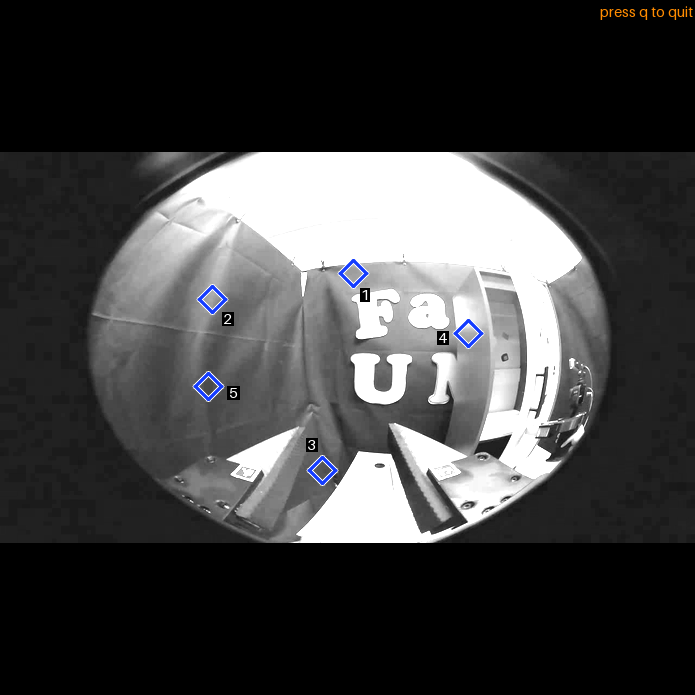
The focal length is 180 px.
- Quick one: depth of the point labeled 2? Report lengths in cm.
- 43.0 centimetres
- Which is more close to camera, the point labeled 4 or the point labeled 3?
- the point labeled 4
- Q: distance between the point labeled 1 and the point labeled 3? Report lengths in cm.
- 155.3 centimetres
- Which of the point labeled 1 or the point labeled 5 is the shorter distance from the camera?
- the point labeled 5
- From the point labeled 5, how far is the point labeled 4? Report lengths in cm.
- 98.6 centimetres
